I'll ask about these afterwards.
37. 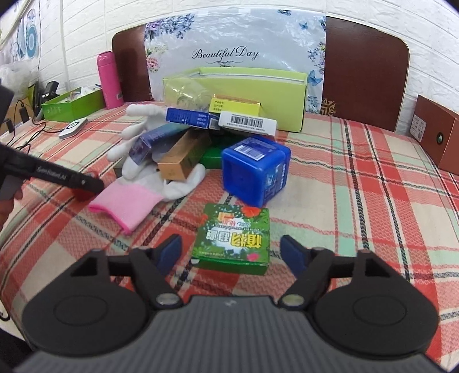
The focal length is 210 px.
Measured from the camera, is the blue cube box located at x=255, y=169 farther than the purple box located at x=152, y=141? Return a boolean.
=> false
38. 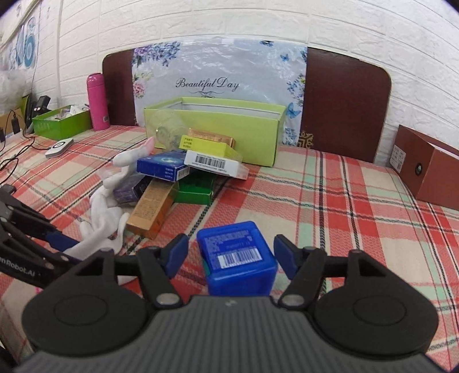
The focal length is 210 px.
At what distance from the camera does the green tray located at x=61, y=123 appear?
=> 484 mm
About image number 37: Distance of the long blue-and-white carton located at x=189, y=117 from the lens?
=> 229 mm
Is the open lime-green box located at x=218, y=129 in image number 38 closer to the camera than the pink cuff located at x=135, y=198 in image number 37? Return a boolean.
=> false
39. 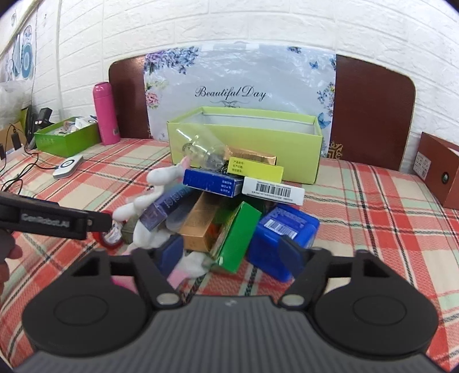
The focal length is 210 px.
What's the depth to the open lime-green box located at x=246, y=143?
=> 341 mm
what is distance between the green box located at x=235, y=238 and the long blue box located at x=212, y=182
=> 67 mm
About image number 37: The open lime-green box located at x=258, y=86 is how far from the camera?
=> 324 mm
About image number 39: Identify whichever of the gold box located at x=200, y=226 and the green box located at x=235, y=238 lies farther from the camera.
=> the gold box
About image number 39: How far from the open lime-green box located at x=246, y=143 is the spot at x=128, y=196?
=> 213 mm
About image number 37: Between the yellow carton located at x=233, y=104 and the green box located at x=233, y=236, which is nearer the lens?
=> the green box
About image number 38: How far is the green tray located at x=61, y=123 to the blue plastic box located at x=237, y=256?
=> 669 mm
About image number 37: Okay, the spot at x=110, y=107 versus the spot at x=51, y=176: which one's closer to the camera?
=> the spot at x=51, y=176
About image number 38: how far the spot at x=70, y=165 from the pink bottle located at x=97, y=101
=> 298 mm
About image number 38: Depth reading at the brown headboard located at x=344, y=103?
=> 405 mm
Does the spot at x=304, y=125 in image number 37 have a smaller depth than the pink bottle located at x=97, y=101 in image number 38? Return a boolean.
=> true
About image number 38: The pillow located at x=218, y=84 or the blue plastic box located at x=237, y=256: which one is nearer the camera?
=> the blue plastic box
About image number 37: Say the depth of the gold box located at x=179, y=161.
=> 223 mm
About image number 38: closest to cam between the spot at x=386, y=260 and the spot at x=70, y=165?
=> the spot at x=386, y=260
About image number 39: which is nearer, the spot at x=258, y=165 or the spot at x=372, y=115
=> the spot at x=258, y=165
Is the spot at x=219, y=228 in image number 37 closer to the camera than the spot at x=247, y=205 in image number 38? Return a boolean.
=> true
